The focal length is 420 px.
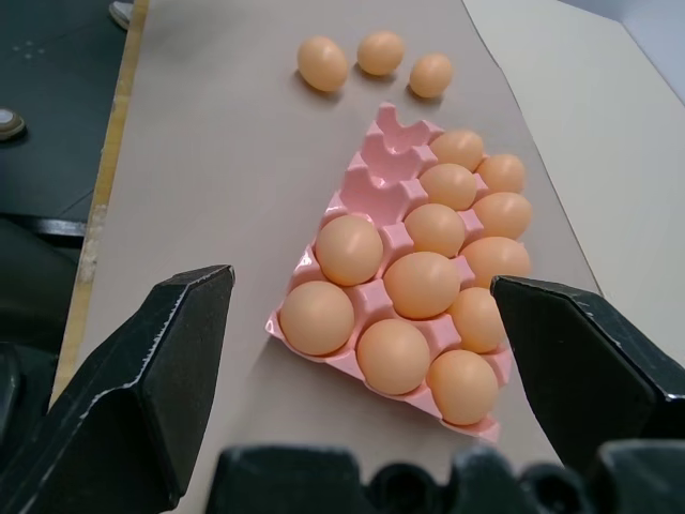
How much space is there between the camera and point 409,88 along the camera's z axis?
420mm

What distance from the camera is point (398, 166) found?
1.059ft

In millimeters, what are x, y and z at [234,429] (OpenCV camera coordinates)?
(-49, 84, 204)

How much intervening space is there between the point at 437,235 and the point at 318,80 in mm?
177

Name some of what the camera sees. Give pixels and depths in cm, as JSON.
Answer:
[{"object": "carton", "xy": [392, 162], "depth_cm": 32.4}]

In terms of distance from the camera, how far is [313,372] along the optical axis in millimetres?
235

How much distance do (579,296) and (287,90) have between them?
1.094 ft

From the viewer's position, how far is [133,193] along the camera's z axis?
0.854ft

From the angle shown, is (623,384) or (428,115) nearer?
(623,384)

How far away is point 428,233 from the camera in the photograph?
26.2 centimetres

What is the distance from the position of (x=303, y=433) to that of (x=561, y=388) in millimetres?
162

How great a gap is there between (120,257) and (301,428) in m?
0.136

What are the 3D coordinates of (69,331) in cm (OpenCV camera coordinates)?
(-13.1, 3.6, 20.6)

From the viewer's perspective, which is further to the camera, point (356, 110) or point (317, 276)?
point (356, 110)

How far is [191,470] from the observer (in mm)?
73

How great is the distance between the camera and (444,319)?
0.246m

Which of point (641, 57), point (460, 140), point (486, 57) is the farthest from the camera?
point (641, 57)

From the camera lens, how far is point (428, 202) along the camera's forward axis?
11.64 inches
